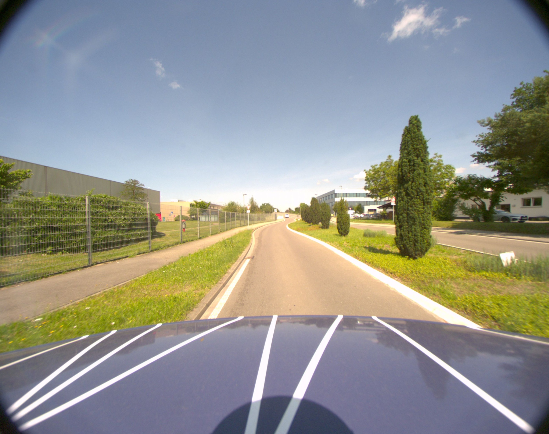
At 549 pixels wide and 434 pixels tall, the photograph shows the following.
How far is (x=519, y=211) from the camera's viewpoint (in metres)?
24.7

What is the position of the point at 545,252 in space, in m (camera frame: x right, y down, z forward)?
(10.27, 1.28, 7.34)

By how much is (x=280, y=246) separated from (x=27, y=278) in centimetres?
898

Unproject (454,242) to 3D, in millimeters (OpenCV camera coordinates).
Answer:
(9814, 1251, 10579)

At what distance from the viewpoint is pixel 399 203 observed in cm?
575

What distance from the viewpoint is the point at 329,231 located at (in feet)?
57.0

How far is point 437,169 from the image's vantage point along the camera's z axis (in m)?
26.4

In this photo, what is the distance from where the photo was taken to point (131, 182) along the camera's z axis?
54950 millimetres

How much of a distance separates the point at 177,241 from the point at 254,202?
5716 centimetres

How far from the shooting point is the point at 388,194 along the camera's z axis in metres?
33.2

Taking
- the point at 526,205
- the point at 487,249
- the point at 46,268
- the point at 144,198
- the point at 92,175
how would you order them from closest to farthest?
the point at 46,268
the point at 487,249
the point at 526,205
the point at 92,175
the point at 144,198

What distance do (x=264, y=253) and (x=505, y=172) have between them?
2193cm

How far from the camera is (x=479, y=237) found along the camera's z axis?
1161 cm

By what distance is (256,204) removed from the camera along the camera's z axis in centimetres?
6869

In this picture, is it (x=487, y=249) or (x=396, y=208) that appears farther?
(x=487, y=249)

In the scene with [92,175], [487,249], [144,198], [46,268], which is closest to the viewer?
[46,268]

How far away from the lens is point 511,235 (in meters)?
11.9

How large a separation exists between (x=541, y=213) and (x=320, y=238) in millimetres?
29782

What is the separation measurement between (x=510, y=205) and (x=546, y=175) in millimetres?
22404

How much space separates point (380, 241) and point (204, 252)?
31.2 ft

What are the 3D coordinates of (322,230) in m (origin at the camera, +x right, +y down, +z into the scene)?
(4.61, 1.13, 19.12)

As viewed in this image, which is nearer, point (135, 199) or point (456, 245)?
point (456, 245)

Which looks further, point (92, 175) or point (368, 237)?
point (92, 175)
